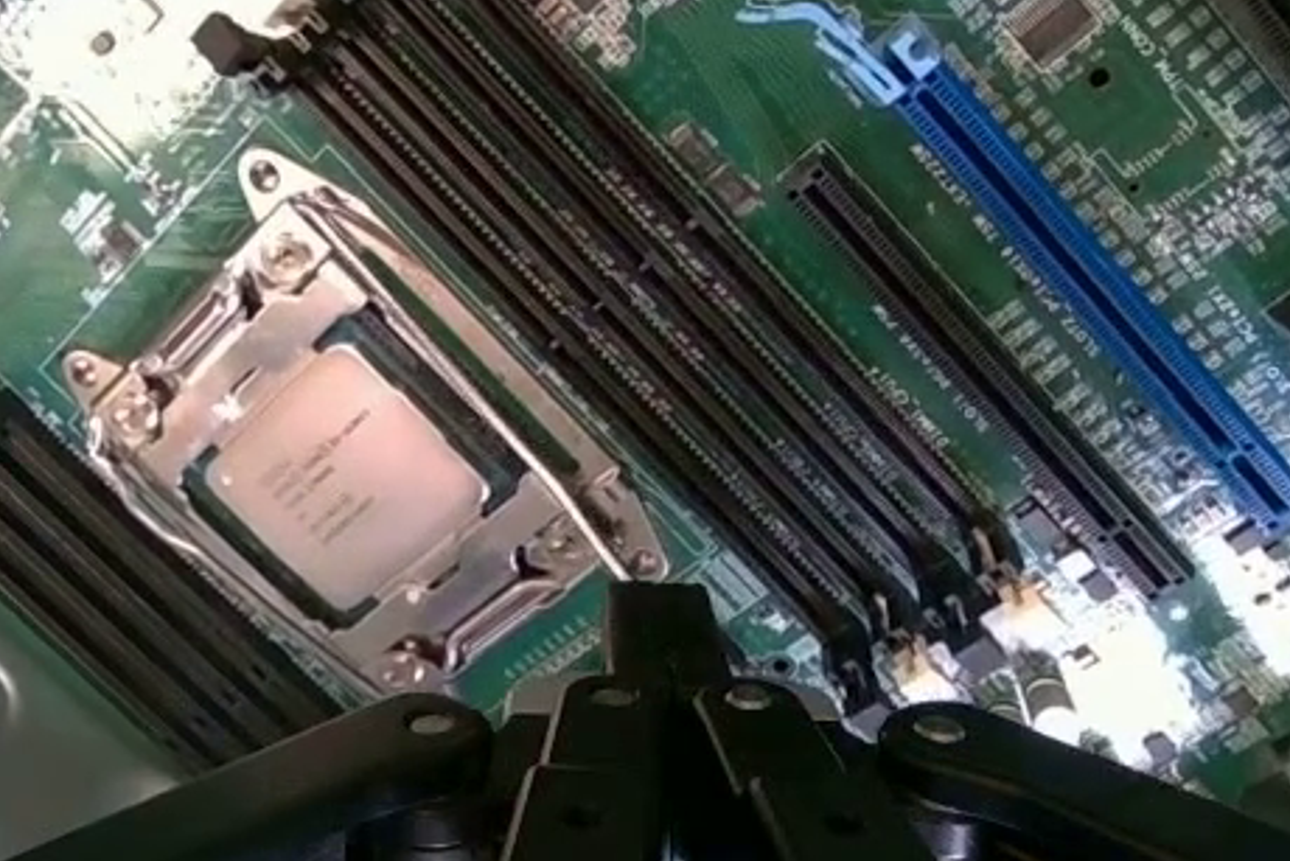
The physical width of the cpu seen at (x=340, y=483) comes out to 0.041 m.
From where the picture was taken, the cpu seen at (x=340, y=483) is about 0.199 m away.
